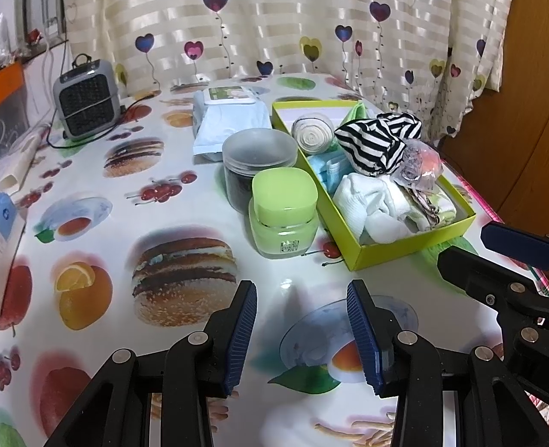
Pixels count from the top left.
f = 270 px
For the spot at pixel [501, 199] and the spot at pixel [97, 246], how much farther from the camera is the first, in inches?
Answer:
19.7 in.
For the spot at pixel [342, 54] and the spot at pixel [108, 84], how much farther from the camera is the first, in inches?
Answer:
9.5 in.
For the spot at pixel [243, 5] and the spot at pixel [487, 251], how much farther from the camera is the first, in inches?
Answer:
9.9 in.
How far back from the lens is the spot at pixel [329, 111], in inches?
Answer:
15.7 in.
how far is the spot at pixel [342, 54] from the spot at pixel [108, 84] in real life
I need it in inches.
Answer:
22.2 in.
